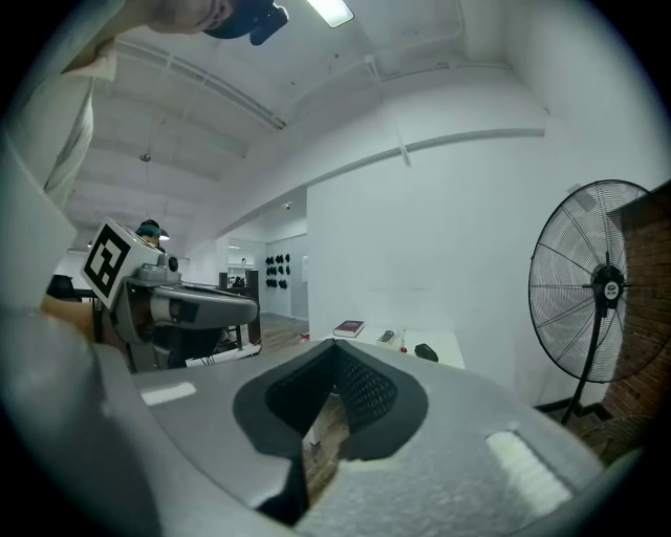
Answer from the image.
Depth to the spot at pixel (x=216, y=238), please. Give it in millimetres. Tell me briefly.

From the lens, the spot at pixel (x=216, y=238) is about 3249 mm away.

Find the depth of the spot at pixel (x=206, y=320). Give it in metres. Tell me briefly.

In camera coordinates, the spot at pixel (x=206, y=320) has a depth of 0.122 m.

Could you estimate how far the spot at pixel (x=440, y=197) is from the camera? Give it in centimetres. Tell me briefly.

The camera is separated from the spot at pixel (x=440, y=197) by 89.4 cm.

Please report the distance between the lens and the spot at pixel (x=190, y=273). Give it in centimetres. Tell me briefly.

The z-distance from the camera to the spot at pixel (x=190, y=273) is 392.9 cm.

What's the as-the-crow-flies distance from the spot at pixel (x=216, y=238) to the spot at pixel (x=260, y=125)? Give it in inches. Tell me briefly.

The spot at pixel (x=216, y=238) and the spot at pixel (x=260, y=125) are 105.9 in apart.

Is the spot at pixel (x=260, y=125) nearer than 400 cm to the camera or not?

yes

